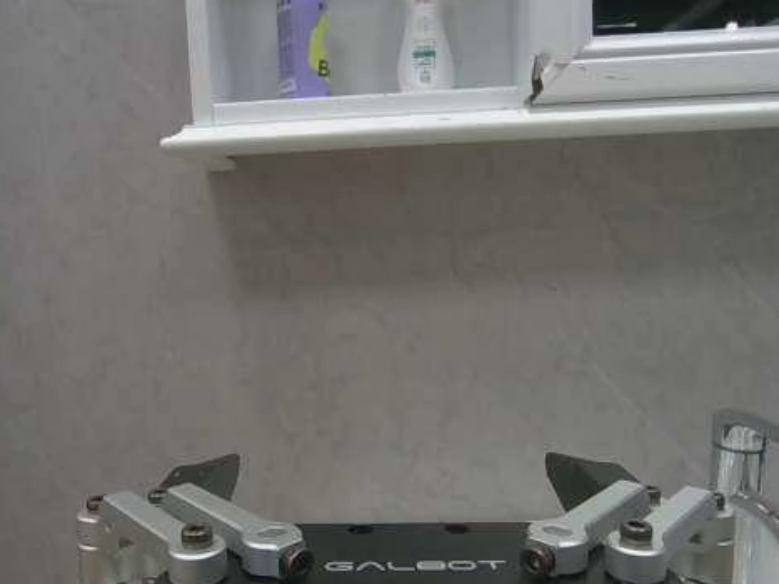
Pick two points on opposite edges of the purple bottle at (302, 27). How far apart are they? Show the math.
Real size ≈ 4.2 cm
Edges: (279, 28), (328, 27)
Apparent size = √((328 − 279)² + (28 − 27)²) = 49 px
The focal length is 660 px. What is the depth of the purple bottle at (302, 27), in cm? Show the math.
Depth = focal length × real size ÷ apparent size = 660 × 4.2 ÷ 49 = 56.6 cm
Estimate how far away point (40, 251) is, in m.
0.675
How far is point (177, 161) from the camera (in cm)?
62.7
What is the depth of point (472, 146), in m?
0.593
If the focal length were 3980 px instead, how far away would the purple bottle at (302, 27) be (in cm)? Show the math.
Depth = focal length × real size ÷ apparent size = 3980 × 4.2 ÷ 49 = 341.1 cm
